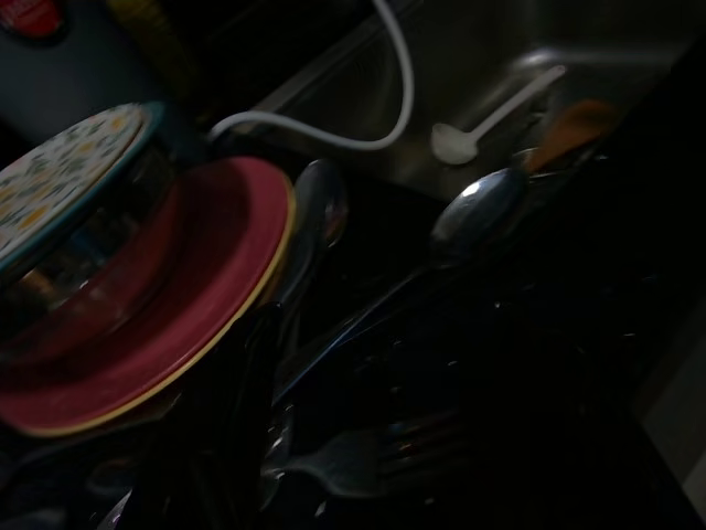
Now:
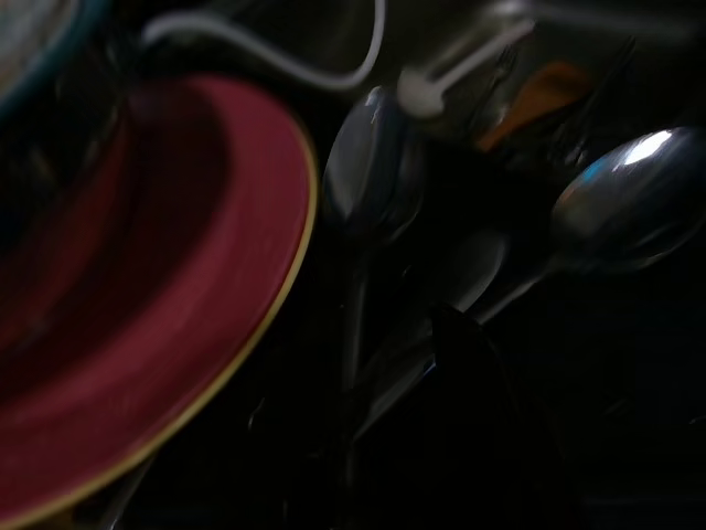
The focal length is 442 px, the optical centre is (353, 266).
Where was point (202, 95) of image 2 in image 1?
[235, 169]
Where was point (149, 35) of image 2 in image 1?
[216, 130]
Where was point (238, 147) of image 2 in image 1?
[252, 202]
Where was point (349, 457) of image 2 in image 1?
on the gripper
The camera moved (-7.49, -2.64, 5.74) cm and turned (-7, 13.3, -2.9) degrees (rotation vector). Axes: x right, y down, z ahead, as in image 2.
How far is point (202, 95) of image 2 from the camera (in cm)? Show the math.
In image 1: (235, 169)
Lens distortion: small
Without the rotation = (235, 169) rotated by (7, -13.3, 2.9) degrees = (116, 88)
Disparity in x = 116 - 202 = -86 px
Pixels from centre = 116 - 353 = -237 px
Depth = (focal length * move right - pixels from centre * move ahead) / disparity = (442 * (-7.49) - (-237) * 5.74) / (-86) = (-3310.58 - (-1360.38)) / (-86) = -1950.2 / (-86) = 22.7 cm
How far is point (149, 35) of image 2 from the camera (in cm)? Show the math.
In image 1: (216, 130)
Lens distortion: small
Without the rotation = (216, 130) rotated by (7, -13.3, 2.9) degrees = (92, 38)
Disparity in x = 92 - 149 = -57 px
Pixels from centre = 92 - 353 = -261 px
Depth = (focal length * move right - pixels from centre * move ahead) / disparity = (442 * (-7.49) - (-261) * 5.74) / (-57) = (-3310.58 - (-1498.14)) / (-57) = -1812.44 / (-57) = 31.8 cm
